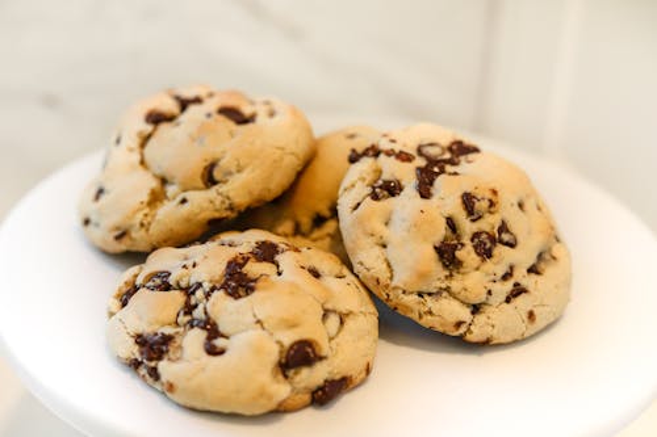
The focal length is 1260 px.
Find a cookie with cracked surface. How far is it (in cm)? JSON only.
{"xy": [245, 324], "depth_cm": 37.7}
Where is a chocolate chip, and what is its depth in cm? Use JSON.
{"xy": [237, 278], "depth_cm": 39.1}
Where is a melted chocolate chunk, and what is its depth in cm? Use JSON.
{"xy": [438, 163], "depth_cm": 42.8}
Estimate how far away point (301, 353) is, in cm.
37.3
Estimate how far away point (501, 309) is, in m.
0.407
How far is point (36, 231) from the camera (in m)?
0.456
